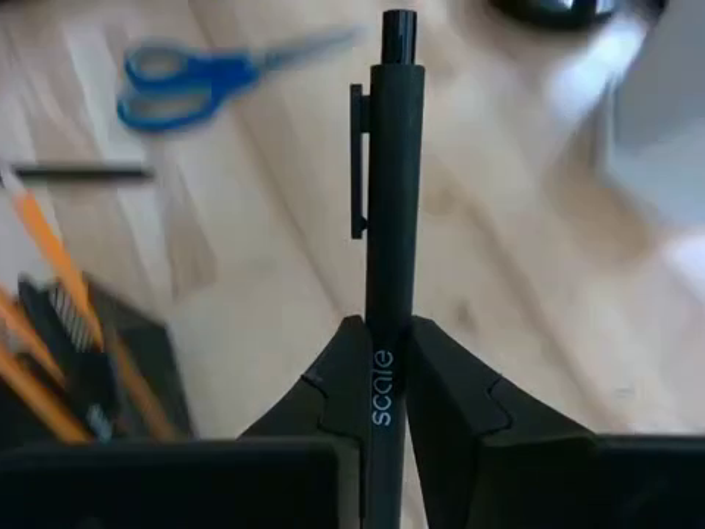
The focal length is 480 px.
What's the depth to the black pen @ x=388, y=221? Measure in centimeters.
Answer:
9.2 cm.
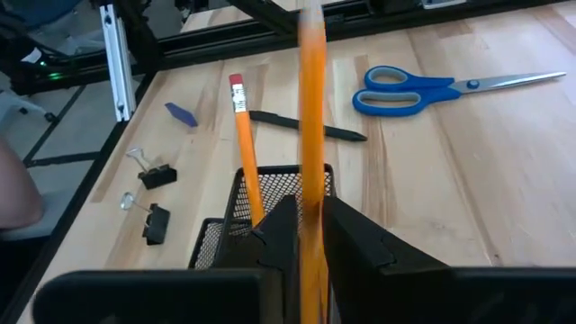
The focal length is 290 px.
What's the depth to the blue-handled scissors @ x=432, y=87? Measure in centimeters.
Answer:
29.3 cm.
